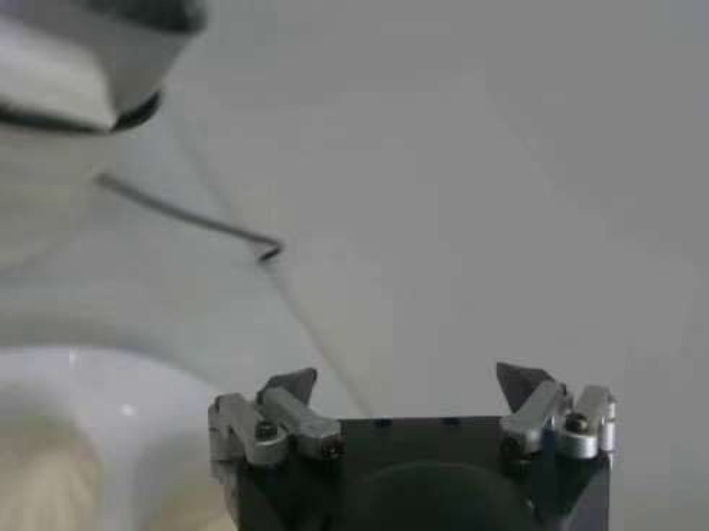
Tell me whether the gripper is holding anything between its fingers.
No, it's empty.
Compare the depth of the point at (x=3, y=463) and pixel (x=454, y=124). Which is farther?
pixel (x=454, y=124)
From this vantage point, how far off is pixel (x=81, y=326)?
38.8cm
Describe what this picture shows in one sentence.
An open, empty two-fingered gripper is seen over pale surfaces, with a white dish holding cream-coloured items at the lower left, a pale rounded object with dark trim at the upper left, and a dark cord-like strip near it.
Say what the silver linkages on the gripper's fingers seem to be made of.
Metal
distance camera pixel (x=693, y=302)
36.7cm
